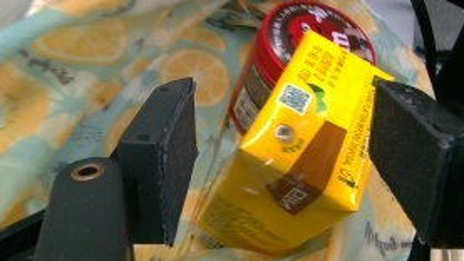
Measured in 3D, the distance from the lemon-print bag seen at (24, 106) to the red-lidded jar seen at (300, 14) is 14.0 centimeters.
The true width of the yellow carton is 3.9 centimeters.
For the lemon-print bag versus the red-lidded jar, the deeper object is the red-lidded jar.
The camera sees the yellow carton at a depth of 11.3 centimeters.
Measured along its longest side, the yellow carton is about 9.2 centimeters.
